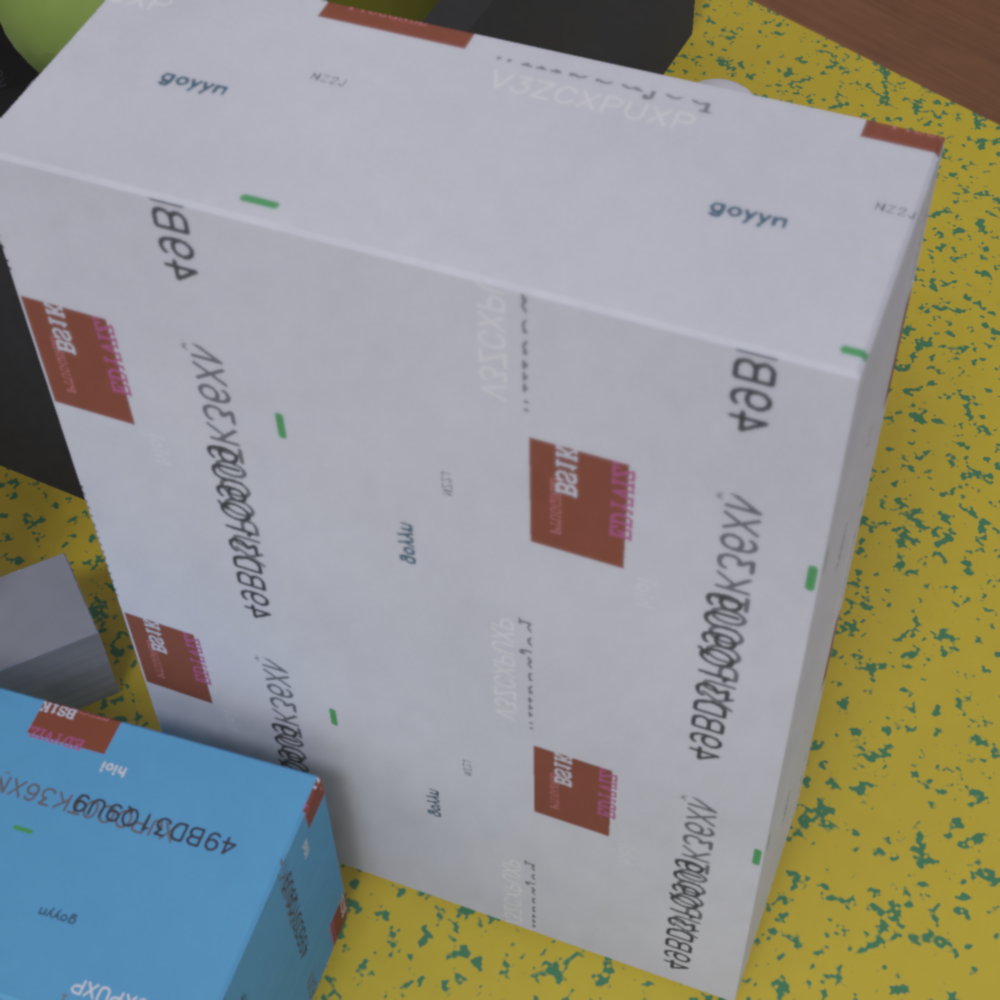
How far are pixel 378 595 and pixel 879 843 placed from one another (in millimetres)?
179

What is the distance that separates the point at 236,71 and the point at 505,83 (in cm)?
4.7

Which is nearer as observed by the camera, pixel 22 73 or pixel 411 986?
pixel 411 986

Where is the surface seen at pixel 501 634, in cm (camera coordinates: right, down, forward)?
(0.0, 2.7, 34.3)

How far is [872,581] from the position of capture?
0.511 m

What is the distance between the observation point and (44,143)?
292 mm

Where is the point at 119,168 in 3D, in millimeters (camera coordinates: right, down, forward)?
(-63, -55, 288)

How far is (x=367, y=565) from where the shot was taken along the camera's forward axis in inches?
13.50

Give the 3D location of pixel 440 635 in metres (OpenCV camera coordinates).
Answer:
(-0.012, 0.028, 0.352)

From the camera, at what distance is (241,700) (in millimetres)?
407

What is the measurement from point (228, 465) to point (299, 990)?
0.150 metres

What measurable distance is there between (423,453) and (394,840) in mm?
156

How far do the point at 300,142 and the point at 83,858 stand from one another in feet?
0.576

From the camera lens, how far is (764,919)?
17.47 inches

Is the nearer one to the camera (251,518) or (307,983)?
(251,518)

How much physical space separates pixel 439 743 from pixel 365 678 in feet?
0.079

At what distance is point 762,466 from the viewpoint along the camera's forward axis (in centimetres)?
27.7

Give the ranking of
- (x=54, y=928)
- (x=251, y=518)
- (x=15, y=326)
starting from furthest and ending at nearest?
(x=15, y=326) → (x=54, y=928) → (x=251, y=518)

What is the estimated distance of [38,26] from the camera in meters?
0.484

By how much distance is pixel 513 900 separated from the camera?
1.421 ft

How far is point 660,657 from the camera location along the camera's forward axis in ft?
1.078

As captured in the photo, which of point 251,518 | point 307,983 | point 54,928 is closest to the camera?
point 251,518

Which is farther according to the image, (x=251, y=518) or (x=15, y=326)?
(x=15, y=326)
